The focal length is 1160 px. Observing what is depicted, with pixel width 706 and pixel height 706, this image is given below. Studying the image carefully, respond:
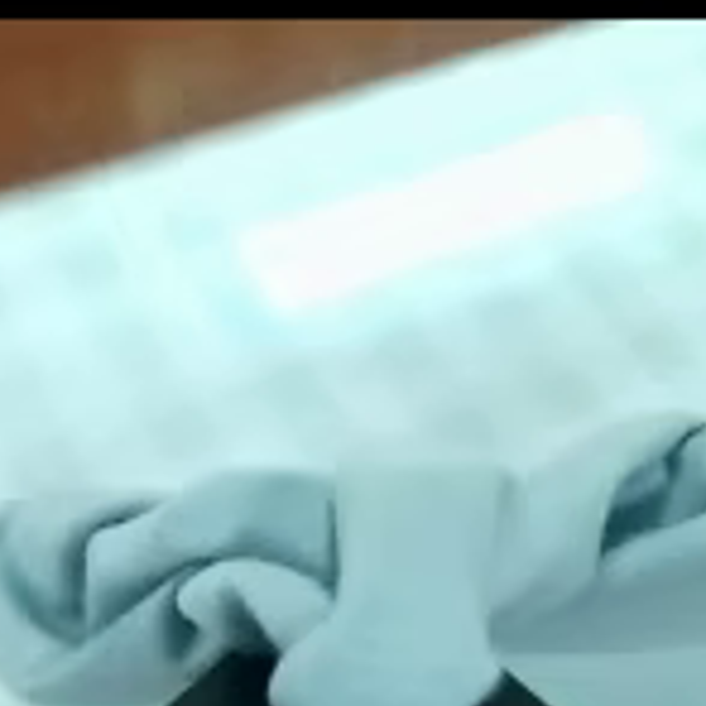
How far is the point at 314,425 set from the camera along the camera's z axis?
0.700 m

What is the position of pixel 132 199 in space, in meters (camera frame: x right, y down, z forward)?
(-0.152, -0.105, 0.807)

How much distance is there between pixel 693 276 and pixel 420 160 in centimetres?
21.1

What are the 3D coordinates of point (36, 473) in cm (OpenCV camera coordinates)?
(-18.3, 6.9, 66.7)

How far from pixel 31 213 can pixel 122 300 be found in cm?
10.0

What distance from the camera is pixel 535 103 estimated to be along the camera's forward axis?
2.923ft

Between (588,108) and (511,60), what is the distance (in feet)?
0.248

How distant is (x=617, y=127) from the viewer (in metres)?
0.878

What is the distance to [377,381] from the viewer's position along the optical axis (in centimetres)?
72.4

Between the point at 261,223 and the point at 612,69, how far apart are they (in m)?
0.319

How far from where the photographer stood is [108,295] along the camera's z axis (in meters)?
0.753

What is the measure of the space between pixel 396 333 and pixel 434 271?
61mm

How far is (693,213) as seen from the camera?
82.9 cm

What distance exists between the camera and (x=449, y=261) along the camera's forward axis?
2.588 feet

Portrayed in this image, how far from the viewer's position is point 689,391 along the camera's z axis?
73.4 cm

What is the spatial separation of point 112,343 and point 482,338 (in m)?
0.235

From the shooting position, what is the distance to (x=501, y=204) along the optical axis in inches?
32.50

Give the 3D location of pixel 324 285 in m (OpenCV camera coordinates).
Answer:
(-0.019, -0.044, 0.770)
